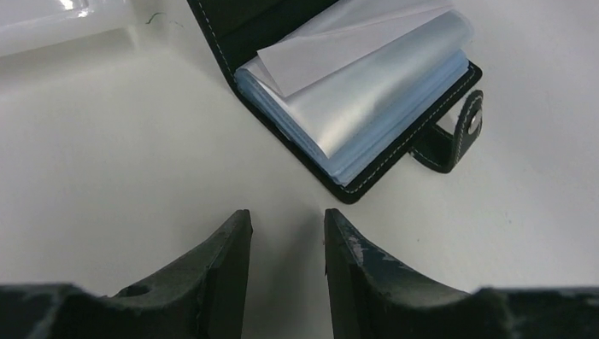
the point at <456, 81> observed depth (cm) ... 18.5
the point at <314, 45> observed depth (cm) ... 15.5
the point at <58, 32> observed depth (cm) ... 14.8
the point at <352, 265> observed depth (cm) ... 8.8
the point at <151, 94> observed depth (cm) ... 16.8
the point at <492, 2> observed depth (cm) ... 21.3
the point at <468, 205> depth (from camera) (cm) ... 16.8
d(the point at <468, 205>, the point at <352, 265>) (cm) ... 10.3
